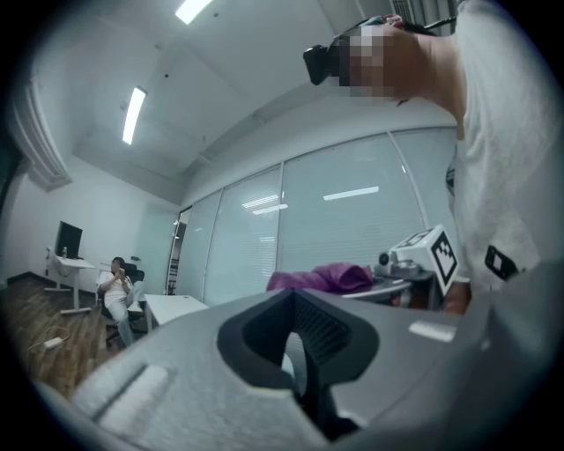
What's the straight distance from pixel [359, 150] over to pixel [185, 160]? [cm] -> 350.2 centimetres
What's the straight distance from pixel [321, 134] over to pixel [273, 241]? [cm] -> 125.4 centimetres
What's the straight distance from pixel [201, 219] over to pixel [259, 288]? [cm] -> 168.6 centimetres
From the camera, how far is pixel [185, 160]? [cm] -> 254.8 centimetres
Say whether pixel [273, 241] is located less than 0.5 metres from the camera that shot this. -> nope
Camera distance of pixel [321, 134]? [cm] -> 127.1 centimetres
